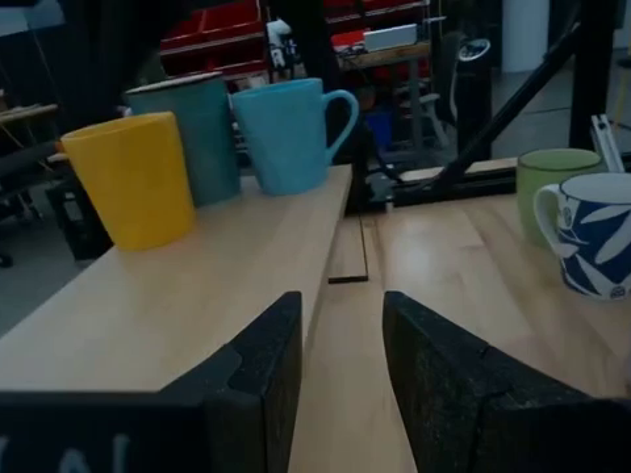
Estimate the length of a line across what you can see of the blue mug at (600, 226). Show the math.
True size ≈ 12.2 cm
Edge pixels: (600, 174), (600, 298)
Size in pixels = 298 - 174 = 124 px
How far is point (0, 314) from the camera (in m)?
2.373
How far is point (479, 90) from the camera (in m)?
1.705
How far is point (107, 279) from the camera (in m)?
0.291
